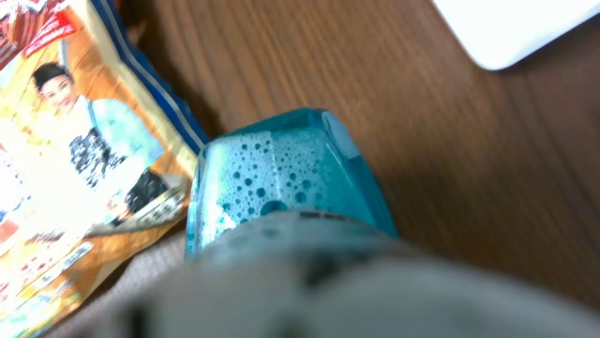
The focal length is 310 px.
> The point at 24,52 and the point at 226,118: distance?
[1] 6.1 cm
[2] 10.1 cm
2
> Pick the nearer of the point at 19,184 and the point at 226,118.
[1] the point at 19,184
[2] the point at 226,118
1
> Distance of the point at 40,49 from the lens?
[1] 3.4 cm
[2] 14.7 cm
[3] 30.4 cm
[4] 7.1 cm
2
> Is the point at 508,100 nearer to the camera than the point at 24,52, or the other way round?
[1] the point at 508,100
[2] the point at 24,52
2
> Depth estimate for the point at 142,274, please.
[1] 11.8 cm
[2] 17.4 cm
2
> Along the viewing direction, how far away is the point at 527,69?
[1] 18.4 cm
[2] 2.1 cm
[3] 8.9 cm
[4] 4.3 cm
1
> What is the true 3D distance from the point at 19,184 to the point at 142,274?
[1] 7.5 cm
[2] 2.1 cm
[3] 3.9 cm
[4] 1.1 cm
1
